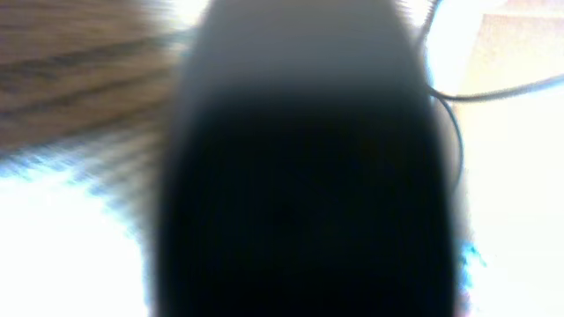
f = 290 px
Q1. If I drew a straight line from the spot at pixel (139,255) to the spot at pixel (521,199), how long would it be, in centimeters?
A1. 88.2 centimeters.

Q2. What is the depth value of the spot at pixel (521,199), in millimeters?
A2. 705 millimeters.

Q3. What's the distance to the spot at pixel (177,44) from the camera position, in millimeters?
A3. 99 millimeters.

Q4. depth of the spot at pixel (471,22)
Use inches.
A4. 20.4 inches.

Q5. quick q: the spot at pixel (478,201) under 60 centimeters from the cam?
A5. No.

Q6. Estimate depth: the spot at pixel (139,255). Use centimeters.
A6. 11.4 centimeters.

